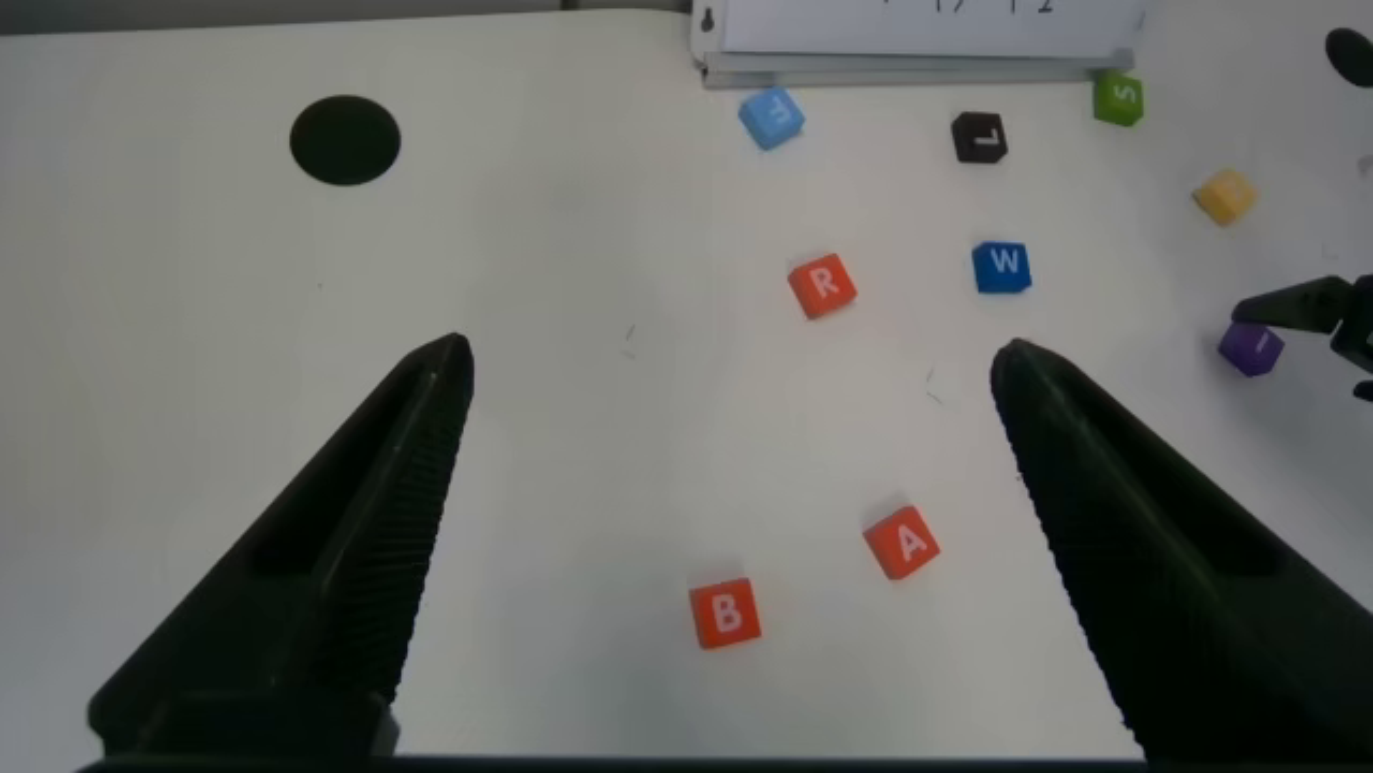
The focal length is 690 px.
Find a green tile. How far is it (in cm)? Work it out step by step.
Location: (1116, 95)
Endpoints: (1118, 71), (1118, 125)
Size in pixels = 125 - 71 = 54 px
True size ≈ 3.8 cm
Distance = focal length · true size / size in pixels = 690 · 3.8 / 54 = 48.6 cm
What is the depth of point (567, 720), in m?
0.333
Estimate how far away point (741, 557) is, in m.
0.371
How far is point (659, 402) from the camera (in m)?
0.385
